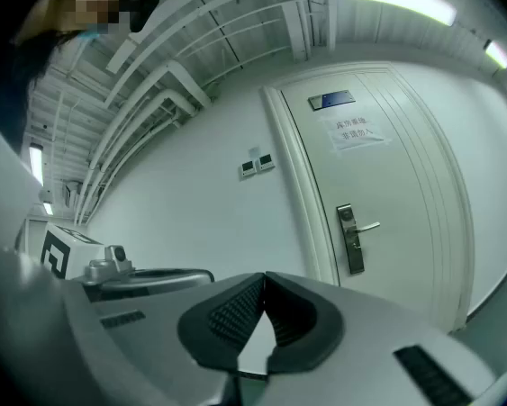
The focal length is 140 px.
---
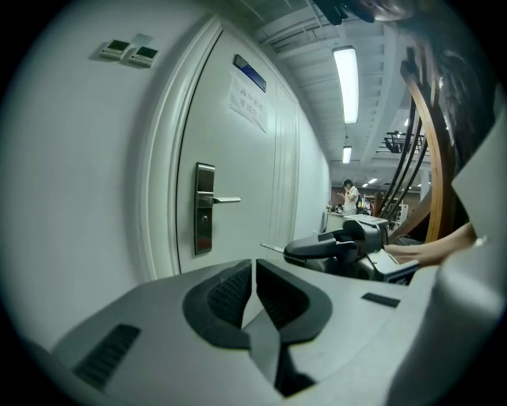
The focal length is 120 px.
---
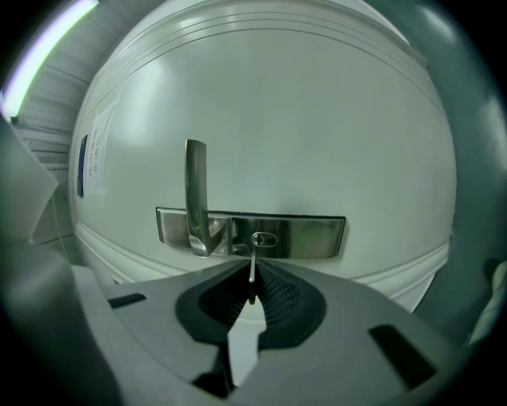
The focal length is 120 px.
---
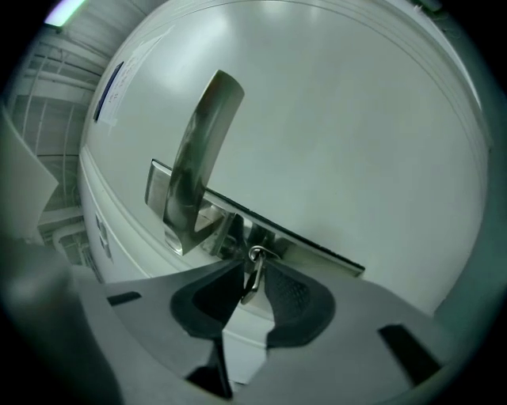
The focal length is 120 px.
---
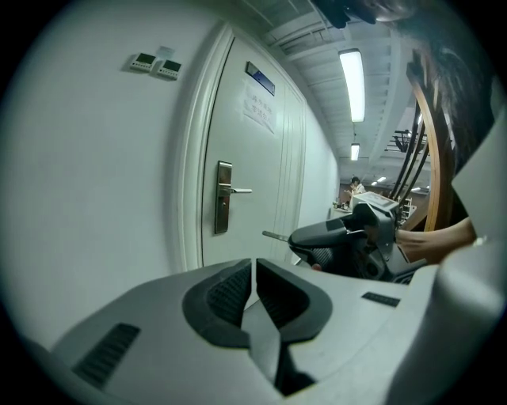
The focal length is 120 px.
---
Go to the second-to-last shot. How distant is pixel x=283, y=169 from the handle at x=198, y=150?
79 mm
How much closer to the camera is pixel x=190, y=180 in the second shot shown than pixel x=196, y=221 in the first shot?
513 mm
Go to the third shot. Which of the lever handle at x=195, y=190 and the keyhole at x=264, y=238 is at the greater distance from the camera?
the keyhole
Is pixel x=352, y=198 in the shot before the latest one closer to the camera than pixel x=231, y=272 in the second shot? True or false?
false
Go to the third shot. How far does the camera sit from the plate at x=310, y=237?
164 mm
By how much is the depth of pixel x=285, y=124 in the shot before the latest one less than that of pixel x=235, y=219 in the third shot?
62 mm
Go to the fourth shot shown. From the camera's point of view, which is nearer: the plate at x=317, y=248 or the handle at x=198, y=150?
the handle
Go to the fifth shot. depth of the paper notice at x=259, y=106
602 mm
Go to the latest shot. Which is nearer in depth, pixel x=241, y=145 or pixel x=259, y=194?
pixel x=241, y=145
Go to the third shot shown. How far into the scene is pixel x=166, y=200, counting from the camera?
185 mm
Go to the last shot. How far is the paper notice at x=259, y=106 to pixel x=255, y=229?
751 mm
